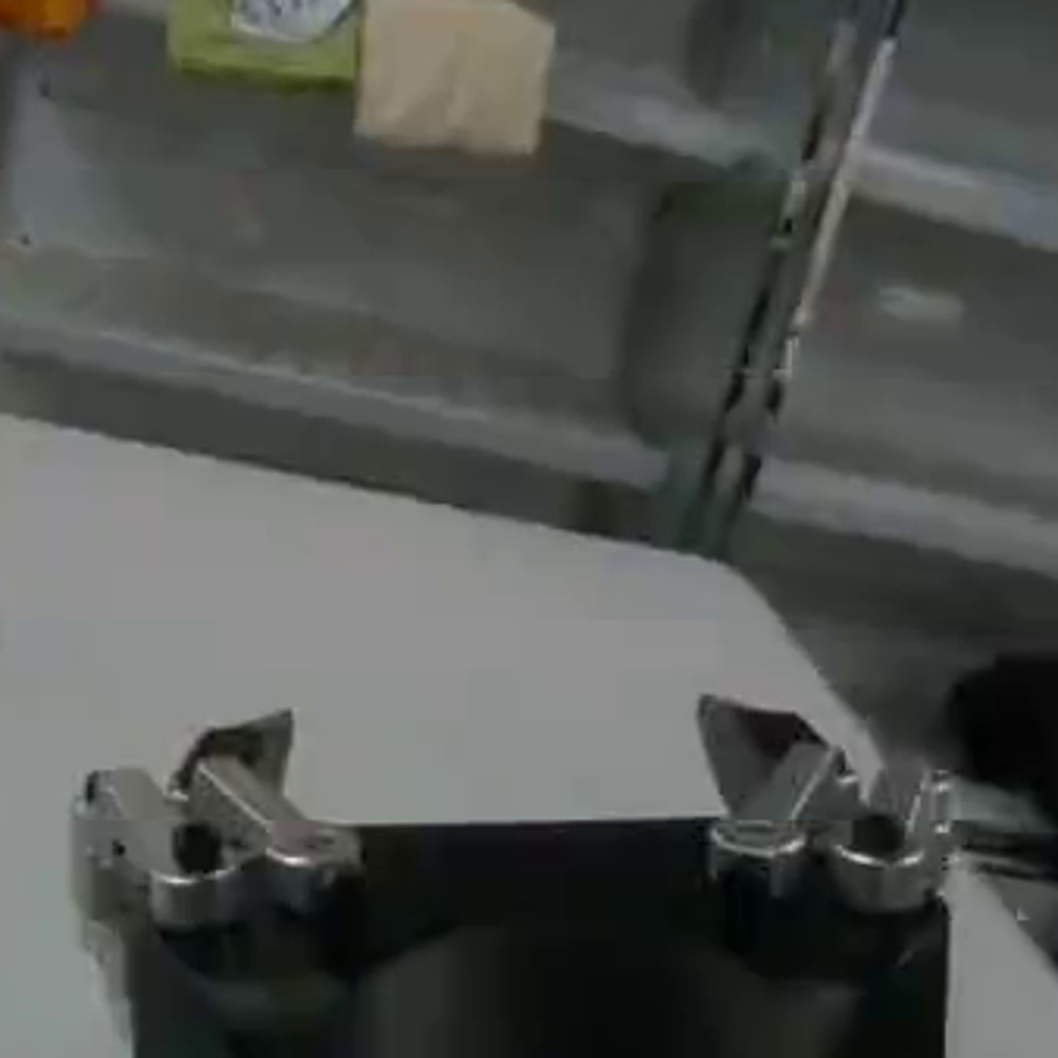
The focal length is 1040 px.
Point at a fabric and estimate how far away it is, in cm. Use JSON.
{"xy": [455, 48], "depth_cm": 104.9}
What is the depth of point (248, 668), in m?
0.402
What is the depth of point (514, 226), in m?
1.468
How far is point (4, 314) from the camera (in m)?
1.099
